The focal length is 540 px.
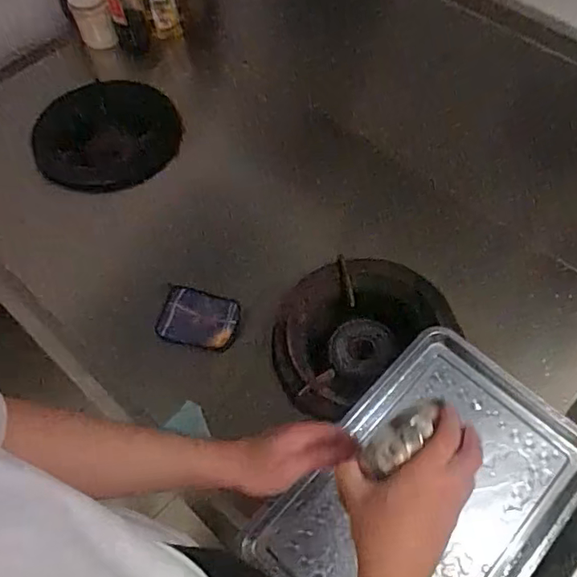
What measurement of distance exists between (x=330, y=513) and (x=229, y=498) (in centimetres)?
14.6

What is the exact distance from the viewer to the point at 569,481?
29.10 inches

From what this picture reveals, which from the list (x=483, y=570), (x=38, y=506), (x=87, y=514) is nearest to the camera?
(x=38, y=506)

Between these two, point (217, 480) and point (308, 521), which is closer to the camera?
point (217, 480)

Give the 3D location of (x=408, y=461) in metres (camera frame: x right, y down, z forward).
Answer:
(0.108, 0.156, 0.461)

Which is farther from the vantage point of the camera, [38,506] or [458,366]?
[458,366]

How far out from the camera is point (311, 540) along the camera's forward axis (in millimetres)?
730

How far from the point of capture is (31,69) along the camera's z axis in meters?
1.261

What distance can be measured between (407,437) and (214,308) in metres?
0.537

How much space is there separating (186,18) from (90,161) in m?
0.453

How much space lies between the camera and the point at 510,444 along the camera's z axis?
77.7 cm

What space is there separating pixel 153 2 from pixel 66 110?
1.167 feet

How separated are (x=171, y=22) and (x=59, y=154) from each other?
18.08 inches

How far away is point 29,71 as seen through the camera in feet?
4.125

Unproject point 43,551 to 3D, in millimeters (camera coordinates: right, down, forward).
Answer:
(-126, 138, 275)

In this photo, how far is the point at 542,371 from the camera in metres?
0.865

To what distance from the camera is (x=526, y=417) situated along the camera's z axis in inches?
31.08

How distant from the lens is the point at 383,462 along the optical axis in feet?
1.553

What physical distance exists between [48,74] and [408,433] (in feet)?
3.987

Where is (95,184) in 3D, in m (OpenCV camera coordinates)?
(-0.402, -0.212, 1.172)

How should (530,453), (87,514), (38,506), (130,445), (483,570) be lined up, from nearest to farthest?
(38,506) < (87,514) < (130,445) < (483,570) < (530,453)

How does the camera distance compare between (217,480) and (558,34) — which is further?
(558,34)

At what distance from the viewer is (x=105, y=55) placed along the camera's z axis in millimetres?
1384
